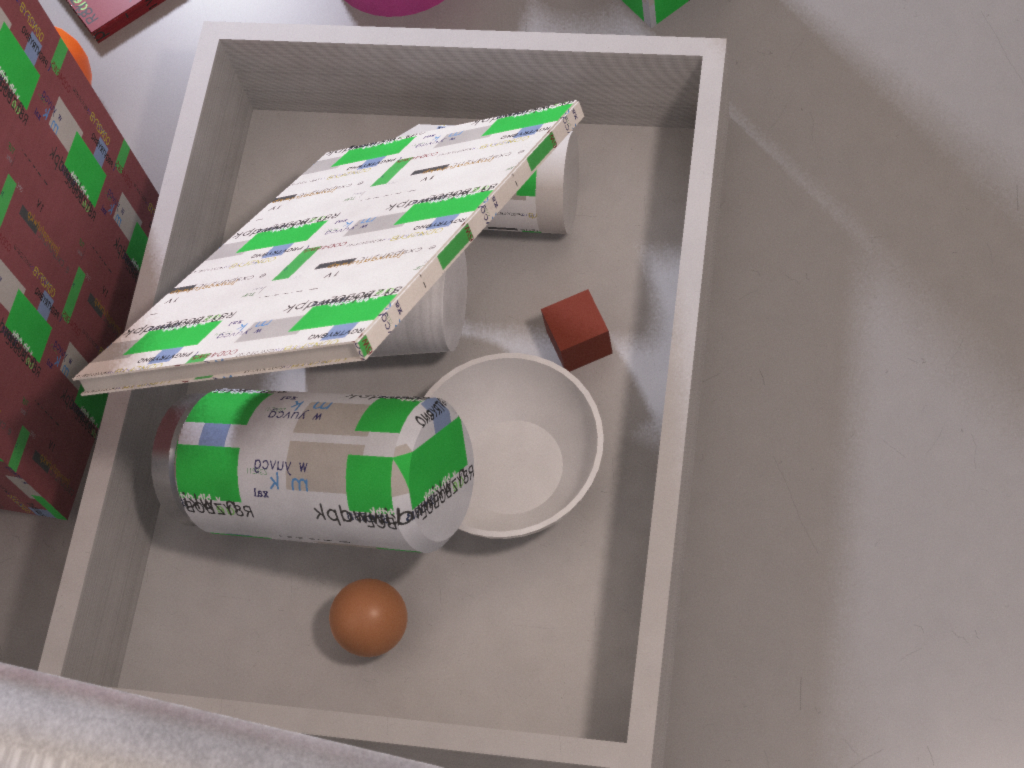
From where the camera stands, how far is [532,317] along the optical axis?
94.4 centimetres

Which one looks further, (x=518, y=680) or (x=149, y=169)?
(x=149, y=169)

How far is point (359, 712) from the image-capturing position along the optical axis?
2.829 ft

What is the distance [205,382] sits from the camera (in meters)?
0.955

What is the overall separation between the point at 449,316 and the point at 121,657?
249 millimetres

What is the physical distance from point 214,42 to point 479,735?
1.418 feet

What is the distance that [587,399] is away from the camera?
2.878 feet

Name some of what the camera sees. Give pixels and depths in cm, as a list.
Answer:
- cube (577, 331): 90.5 cm
- jar (316, 467): 80.9 cm

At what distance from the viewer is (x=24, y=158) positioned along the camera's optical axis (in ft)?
2.729

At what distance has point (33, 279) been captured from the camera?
0.857 metres

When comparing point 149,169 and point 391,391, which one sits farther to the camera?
point 149,169

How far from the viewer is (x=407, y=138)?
908 mm

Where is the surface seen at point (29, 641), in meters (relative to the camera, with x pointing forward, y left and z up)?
(0.906, 0.259, -0.138)

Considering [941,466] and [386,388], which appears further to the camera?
[386,388]

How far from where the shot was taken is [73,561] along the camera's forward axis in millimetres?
840

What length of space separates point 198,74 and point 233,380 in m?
0.175

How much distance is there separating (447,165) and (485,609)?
0.753 feet

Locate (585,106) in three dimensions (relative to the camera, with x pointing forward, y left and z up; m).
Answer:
(0.976, -0.043, 0.161)
